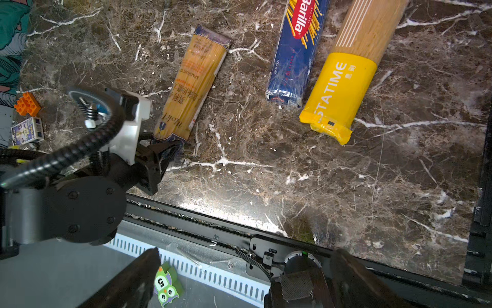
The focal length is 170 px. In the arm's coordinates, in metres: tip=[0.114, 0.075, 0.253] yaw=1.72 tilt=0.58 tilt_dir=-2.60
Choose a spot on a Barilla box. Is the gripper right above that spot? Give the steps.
Barilla box: pixel (301, 29)
Going straight down, the gripper lands at: (273, 195)
Gap right in the image ≈ 0.054 m
Gap up in the image ≈ 0.267 m
Image right, in the arm's axes = (cos(yaw), sin(yaw)) = (cos(1.72), sin(1.72)) = (-0.149, 0.989)
Image up, in the arm's axes = (-sin(yaw), cos(yaw)) = (-0.989, -0.149)
Move = gap right × image right + gap up × image up = 0.054 × (-0.149, 0.989) + 0.267 × (-0.989, -0.149) = (-0.272, 0.014) m
New position = tip + move = (0.114, 0.075) + (-0.272, 0.014) = (-0.158, 0.089) m
Distance to move = √((-0.272)² + 0.014²) = 0.272 m
Lined up (within 0.02 m)? 0.272 ≥ 0.02, so no
